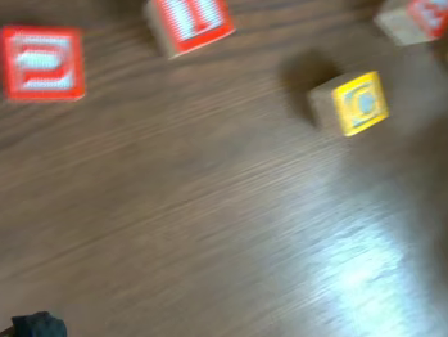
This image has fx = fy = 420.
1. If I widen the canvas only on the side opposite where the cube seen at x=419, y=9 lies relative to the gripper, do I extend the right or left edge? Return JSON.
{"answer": "left"}
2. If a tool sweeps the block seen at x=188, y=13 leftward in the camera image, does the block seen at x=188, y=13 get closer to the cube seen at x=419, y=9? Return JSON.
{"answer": "no"}
